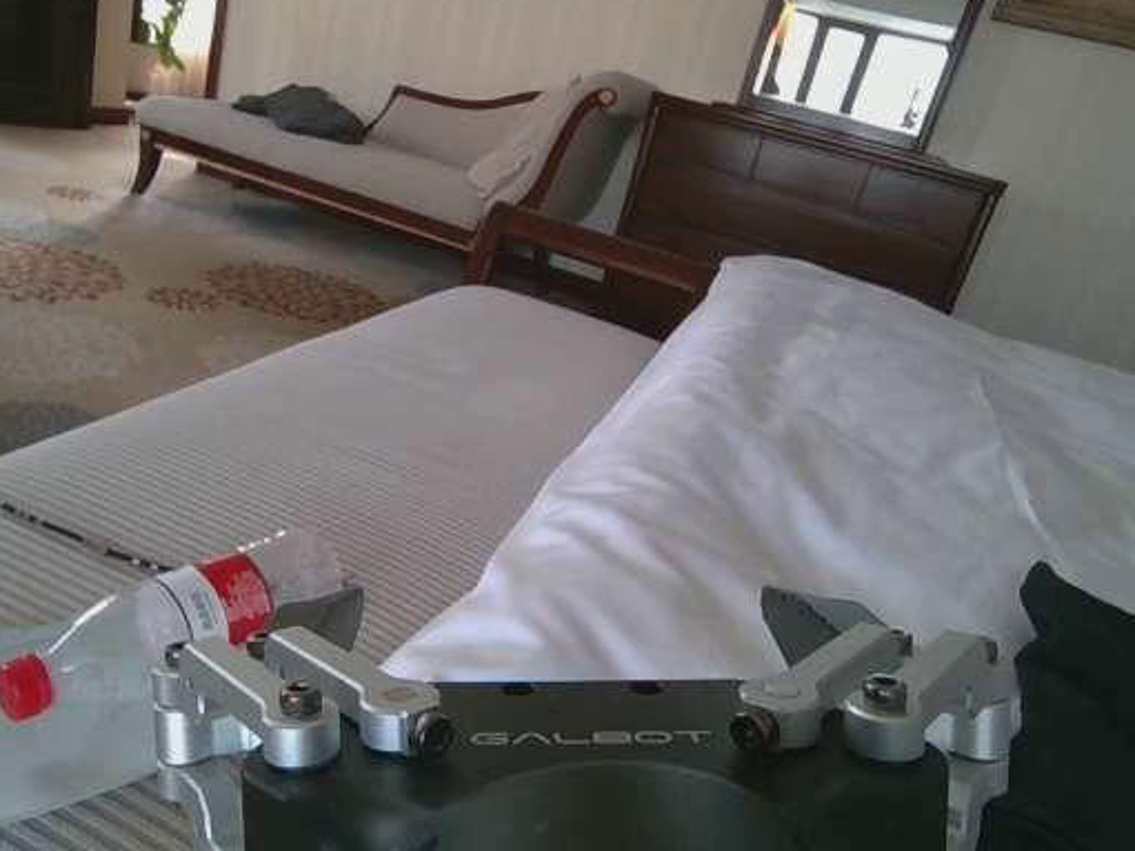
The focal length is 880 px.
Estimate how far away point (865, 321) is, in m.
1.25
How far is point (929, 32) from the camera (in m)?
3.02
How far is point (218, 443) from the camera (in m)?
0.85
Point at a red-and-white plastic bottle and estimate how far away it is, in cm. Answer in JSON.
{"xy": [101, 661], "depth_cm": 49.5}
